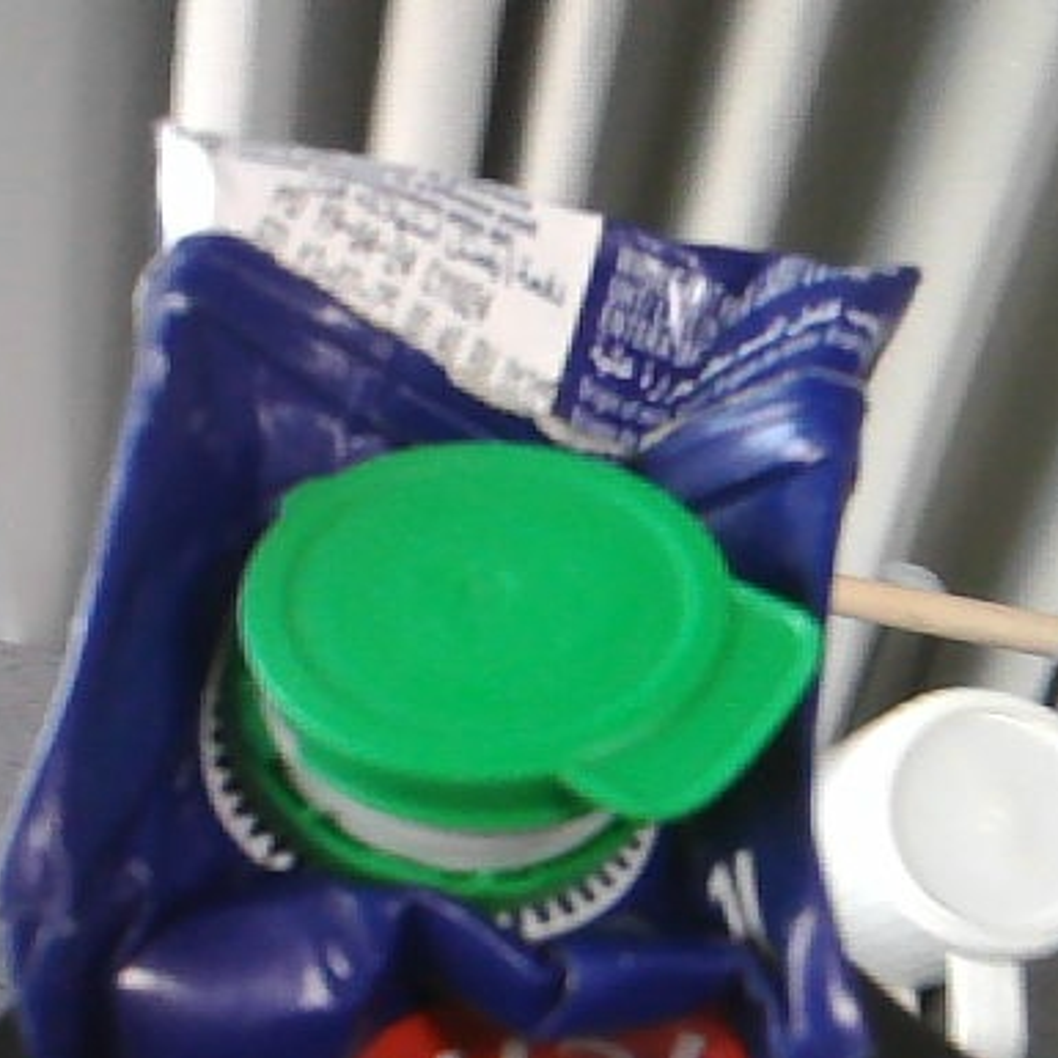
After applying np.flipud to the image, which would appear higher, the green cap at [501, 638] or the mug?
the mug

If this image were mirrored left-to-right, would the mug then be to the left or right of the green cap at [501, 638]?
left

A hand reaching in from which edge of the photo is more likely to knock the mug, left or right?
right

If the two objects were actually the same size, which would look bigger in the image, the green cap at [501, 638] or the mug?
the green cap

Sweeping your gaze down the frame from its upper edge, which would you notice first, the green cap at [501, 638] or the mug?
the green cap

